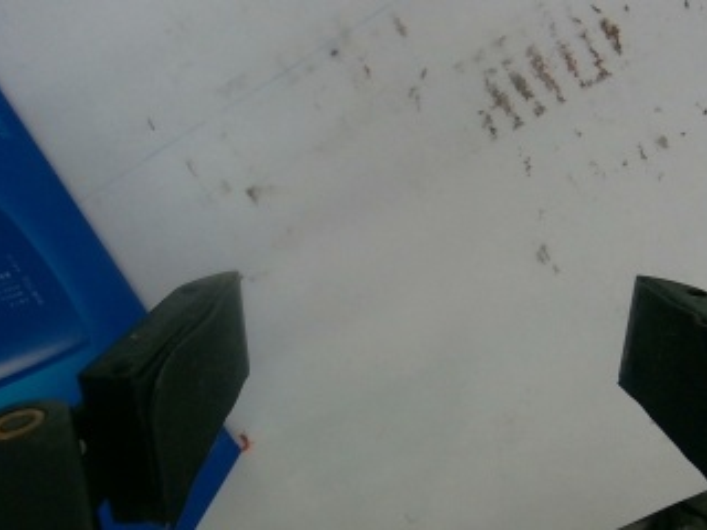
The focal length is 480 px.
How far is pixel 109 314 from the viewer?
22.7cm

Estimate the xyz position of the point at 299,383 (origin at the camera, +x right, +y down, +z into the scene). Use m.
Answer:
(-0.028, 0.062, 0.256)

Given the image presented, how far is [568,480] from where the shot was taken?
25.5cm

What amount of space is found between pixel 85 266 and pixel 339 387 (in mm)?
135

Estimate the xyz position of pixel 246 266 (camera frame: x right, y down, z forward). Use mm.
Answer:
(-53, 1, 245)

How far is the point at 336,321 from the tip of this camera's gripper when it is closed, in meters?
0.138

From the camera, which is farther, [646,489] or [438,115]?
[646,489]

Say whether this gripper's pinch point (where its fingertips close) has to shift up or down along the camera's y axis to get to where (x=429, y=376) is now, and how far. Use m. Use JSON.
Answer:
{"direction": "down", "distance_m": 0.051}

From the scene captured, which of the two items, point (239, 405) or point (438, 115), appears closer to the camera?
point (438, 115)

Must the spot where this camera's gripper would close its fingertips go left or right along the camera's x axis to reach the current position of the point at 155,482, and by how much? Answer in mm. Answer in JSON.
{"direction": "left", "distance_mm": 45}

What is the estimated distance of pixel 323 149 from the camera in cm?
23.0

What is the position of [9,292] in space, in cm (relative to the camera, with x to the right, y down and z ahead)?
(-12.6, 1.0, 18.4)

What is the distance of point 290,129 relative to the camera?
9.02 inches

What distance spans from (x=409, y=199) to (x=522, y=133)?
6.1 cm

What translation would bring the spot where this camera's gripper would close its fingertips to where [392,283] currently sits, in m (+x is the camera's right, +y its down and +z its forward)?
(0.003, 0.002, 0.128)

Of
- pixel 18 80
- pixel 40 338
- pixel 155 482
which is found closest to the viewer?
pixel 155 482

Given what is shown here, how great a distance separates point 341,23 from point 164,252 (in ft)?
0.459

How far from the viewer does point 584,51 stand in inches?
8.26

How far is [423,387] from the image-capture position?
0.822ft

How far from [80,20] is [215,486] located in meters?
0.227

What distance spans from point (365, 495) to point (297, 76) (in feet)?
0.733

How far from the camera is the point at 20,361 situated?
0.574 ft

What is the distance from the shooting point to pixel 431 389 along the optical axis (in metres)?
0.250

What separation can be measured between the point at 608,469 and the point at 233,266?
0.228 metres

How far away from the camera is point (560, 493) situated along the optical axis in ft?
0.843

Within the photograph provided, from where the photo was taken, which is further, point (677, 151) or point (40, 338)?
point (677, 151)

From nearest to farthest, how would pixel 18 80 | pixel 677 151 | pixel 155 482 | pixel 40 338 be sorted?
pixel 155 482
pixel 40 338
pixel 677 151
pixel 18 80
